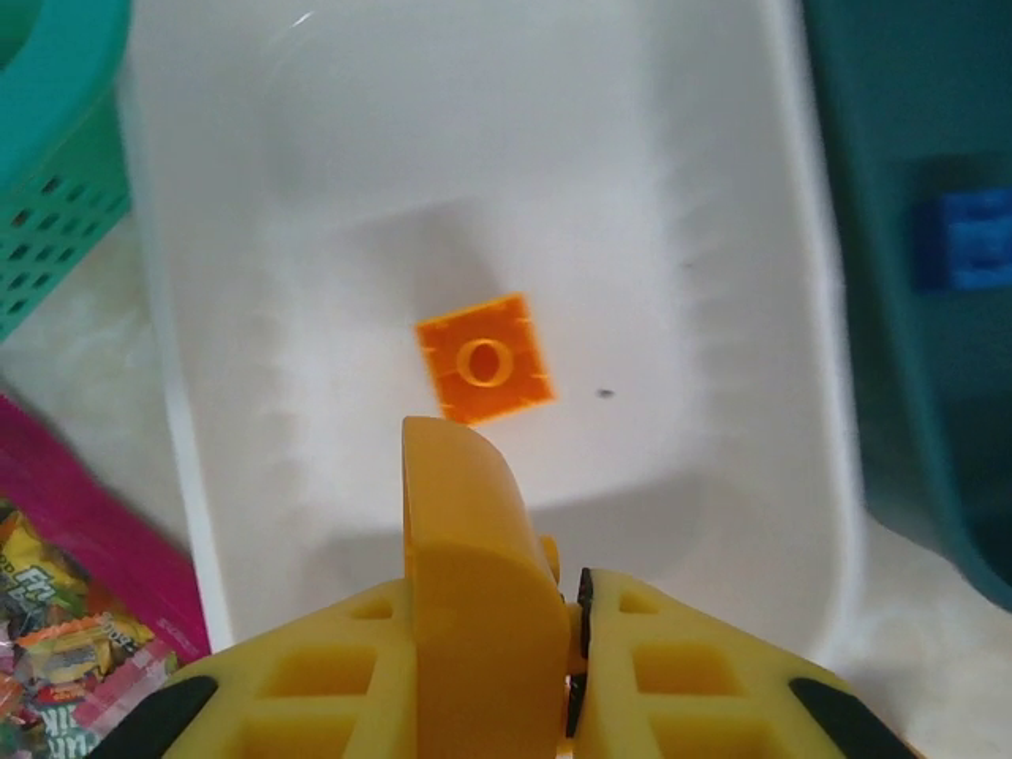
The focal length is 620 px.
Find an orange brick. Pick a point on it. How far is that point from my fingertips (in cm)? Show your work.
Where the fingertips would meet: at (500, 611), depth ≈ 9.4 cm
Orange brick: at (484, 359), depth ≈ 17.3 cm
Ahead = object depth - fingertip depth = 17.3 - 9.4 = 7.9 cm
Right of the fingertips ≈ -0.4 cm
Down from the fingertips ≈ -4.1 cm
Straight-line distance = sqrt(ahead^2 + right^2 + down^2) = sqrt(7.9^2 + (-0.4)^2 + (-4.1)^2) = 8.9 cm
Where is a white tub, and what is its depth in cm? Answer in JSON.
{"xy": [791, 317], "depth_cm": 16.1}
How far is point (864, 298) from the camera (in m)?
0.17
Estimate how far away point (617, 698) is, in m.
0.06
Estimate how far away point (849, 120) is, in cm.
15.6
